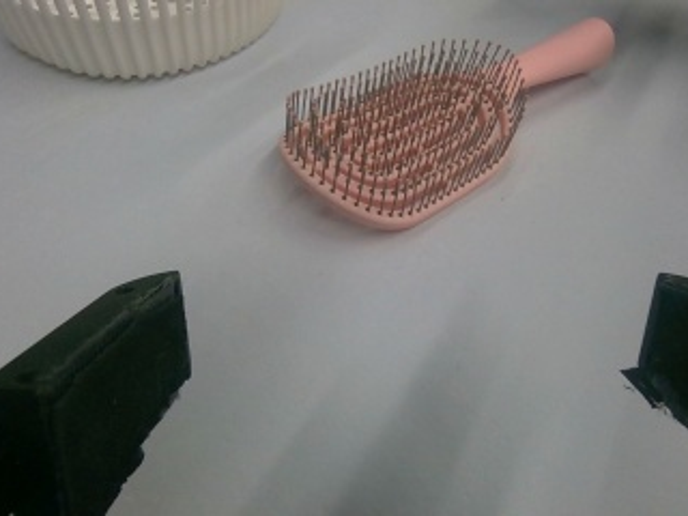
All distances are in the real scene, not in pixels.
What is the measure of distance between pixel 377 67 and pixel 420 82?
37mm

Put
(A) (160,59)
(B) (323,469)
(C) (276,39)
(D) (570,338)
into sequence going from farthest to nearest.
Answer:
(C) (276,39) > (A) (160,59) > (D) (570,338) > (B) (323,469)

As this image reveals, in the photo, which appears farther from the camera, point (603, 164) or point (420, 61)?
point (420, 61)

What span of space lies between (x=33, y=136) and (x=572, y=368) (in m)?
0.238

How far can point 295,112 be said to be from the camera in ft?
0.756

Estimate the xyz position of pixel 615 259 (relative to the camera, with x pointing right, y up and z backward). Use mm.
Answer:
(121, 0, -199)

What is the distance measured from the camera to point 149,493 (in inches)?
5.16

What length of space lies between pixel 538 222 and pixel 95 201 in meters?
0.187

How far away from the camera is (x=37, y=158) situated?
0.199 metres

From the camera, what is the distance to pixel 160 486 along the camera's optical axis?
0.433 feet

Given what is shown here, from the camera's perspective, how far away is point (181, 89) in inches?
9.24

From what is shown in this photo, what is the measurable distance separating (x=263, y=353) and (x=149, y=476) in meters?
0.047

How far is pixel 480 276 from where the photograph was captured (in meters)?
0.186

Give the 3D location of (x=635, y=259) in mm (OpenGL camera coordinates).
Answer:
(131, 0, -200)

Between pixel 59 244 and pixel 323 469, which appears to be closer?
pixel 323 469

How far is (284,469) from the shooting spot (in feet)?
0.451

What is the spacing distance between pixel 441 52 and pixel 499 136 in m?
0.096

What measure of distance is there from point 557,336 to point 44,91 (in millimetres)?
250

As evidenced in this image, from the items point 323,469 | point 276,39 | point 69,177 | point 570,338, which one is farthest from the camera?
point 276,39

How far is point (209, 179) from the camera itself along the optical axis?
0.202 m

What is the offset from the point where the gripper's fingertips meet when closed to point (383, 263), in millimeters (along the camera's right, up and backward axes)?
(0, 5, -73)

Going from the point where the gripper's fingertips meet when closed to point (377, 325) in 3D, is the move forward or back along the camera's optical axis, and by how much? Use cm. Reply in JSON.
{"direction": "forward", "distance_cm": 5.5}

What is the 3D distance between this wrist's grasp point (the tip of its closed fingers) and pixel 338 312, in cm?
6.1

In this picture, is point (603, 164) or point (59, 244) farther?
point (603, 164)

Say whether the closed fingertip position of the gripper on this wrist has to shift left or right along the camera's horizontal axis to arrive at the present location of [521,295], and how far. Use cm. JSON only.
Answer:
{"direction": "right", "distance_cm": 5.5}

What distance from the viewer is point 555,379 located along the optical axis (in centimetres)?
16.2

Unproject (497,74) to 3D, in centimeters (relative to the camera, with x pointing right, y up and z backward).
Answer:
(8.0, 9.6, -23.8)
